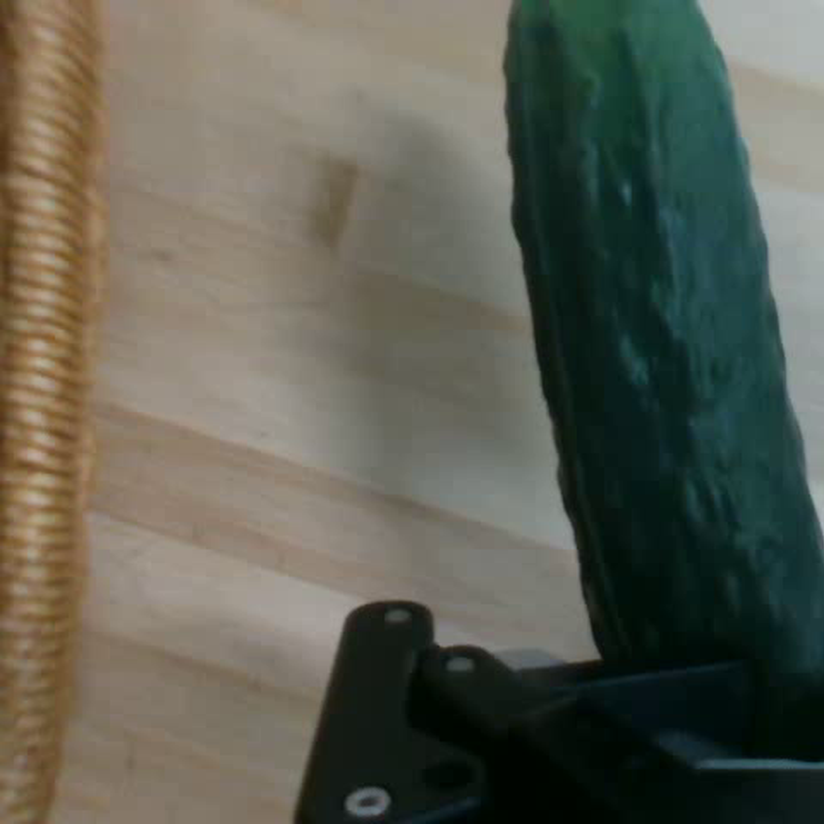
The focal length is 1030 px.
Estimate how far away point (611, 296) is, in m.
0.14
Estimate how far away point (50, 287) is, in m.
0.16
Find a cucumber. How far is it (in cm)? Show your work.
Location: (636, 213)
Edge pixels: (548, 402), (783, 357)
Span in pixels = sqrt((783 - 548)^2 + (402 - 357)^2) = 239 px
Physical span ≈ 3.5 cm
Depth = focal length * physical span / span in pixels = 1030 * 3.5 / 239 = 15.1 cm
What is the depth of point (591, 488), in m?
0.15
